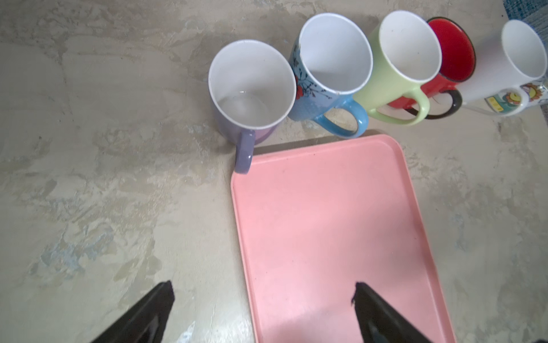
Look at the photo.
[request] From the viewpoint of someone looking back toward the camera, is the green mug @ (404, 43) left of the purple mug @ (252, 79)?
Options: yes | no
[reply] yes
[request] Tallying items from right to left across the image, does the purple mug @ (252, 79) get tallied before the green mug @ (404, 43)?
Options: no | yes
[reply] no
